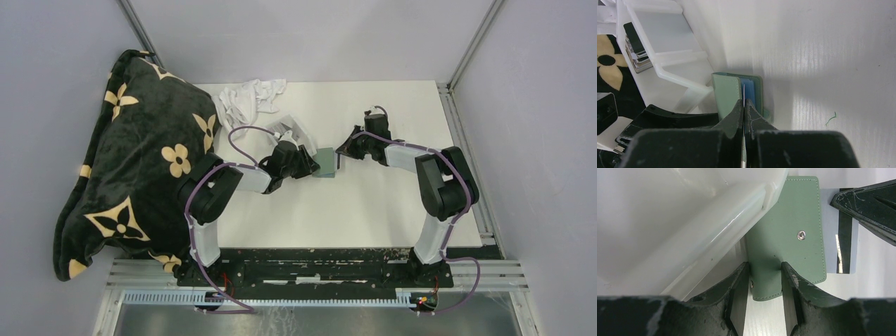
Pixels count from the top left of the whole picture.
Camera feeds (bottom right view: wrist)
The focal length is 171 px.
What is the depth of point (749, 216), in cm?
10.6
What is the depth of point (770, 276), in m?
0.14
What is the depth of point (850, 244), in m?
0.17
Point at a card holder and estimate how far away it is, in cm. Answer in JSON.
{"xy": [789, 227], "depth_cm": 14.8}
